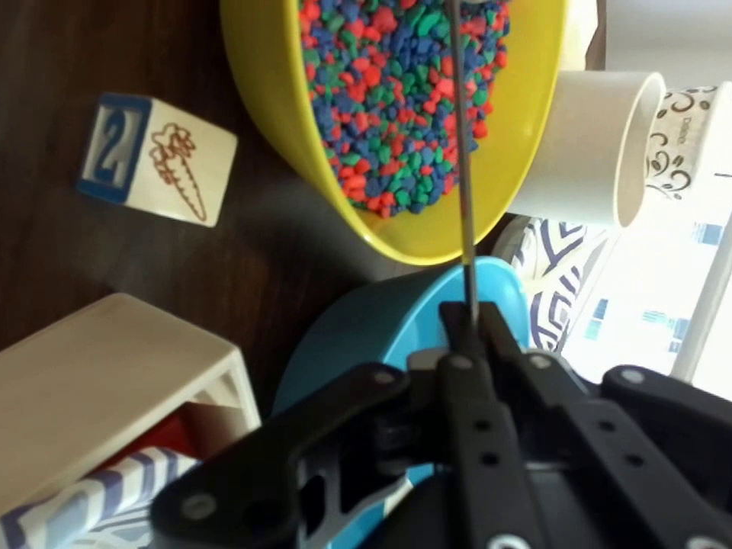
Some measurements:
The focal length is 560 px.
Which is closer to where the photo was taken from, the blue bowl at (x=342, y=328) or the toy block at (x=183, y=165)? the toy block
distance camera the surface at (x=37, y=330)
Roughly is fine. 0.17 metres
Give the depth of the surface at (x=686, y=85) relative to the camera. Roughly is fine. 1.39 metres
Is the surface at (x=281, y=376) further away from the camera than the surface at (x=94, y=25)? yes
Along the viewing direction, how far away is the surface at (x=98, y=380)? Roughly is fine. 0.14 metres
Estimate the distance from the camera to the surface at (x=240, y=143). Roughly is fine. 0.21 metres
